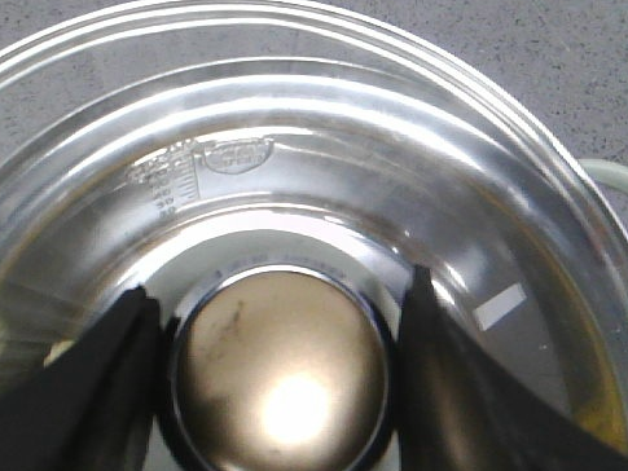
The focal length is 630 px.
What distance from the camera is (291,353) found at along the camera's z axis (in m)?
0.109

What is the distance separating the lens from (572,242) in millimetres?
221

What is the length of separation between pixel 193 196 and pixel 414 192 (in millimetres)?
84

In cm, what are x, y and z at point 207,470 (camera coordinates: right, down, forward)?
(-1.7, 3.8, 10.6)

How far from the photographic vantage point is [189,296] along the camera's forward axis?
11.3cm

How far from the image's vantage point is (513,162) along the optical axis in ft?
0.737

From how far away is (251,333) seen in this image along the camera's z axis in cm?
11.0

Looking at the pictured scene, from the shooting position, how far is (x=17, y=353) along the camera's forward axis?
0.693 ft

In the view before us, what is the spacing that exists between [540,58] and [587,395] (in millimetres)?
270

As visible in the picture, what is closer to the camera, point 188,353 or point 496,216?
point 188,353

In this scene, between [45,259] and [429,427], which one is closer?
[429,427]

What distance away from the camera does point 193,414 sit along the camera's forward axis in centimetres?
10.7

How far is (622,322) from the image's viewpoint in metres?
0.210

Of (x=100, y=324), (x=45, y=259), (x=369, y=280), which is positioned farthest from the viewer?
(x=45, y=259)

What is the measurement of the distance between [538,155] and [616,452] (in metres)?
0.161

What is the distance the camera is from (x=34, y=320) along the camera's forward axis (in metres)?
0.215

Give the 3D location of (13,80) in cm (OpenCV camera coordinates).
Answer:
(-9.4, -4.8, 19.4)

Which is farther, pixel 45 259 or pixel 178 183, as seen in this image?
pixel 178 183

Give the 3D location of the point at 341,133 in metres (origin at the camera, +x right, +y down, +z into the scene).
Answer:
(0.010, -0.037, 0.230)

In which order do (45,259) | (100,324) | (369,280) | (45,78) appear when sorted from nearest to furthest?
(100,324) < (369,280) < (45,259) < (45,78)

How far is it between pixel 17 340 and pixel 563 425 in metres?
0.183

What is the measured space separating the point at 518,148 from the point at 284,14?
0.093 m

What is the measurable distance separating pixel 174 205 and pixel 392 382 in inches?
5.76
